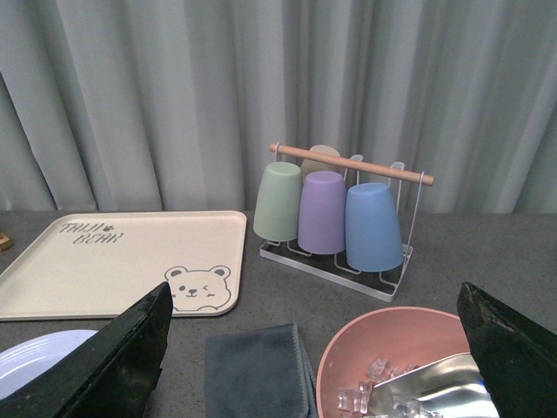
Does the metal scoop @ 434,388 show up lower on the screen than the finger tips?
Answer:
Yes.
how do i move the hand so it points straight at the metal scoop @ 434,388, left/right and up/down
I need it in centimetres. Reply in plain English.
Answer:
13.5 cm right and 22.9 cm down should do it.
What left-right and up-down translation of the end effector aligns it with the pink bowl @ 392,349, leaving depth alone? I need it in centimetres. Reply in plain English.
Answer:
Approximately 11.4 cm right and 24.4 cm down.
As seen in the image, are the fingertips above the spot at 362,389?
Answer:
Yes.
